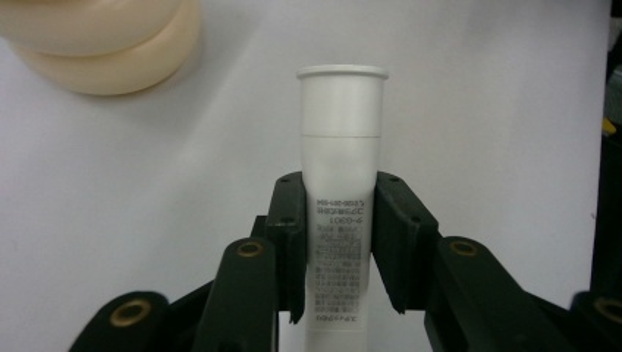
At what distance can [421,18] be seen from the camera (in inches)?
9.74

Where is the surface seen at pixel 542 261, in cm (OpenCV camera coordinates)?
(14.0, 5.2, 19.1)

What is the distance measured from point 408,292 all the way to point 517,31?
27.1 centimetres

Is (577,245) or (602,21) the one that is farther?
(602,21)

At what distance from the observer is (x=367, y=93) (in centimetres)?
7.8

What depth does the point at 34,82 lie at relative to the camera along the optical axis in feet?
0.633

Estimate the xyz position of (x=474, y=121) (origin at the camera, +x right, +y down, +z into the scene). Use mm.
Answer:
(114, -39, 221)

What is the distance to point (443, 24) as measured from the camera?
0.814 ft

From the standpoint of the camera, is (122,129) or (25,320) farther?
(122,129)

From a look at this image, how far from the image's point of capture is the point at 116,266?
16.9 centimetres

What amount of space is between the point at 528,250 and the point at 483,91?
113 mm

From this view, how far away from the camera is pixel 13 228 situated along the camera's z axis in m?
0.169

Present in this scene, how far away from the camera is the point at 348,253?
9.2 centimetres

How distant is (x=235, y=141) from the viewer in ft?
0.651

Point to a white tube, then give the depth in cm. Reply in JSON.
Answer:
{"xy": [339, 191], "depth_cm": 8.4}

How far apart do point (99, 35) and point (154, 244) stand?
0.106 m

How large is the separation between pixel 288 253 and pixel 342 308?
35mm
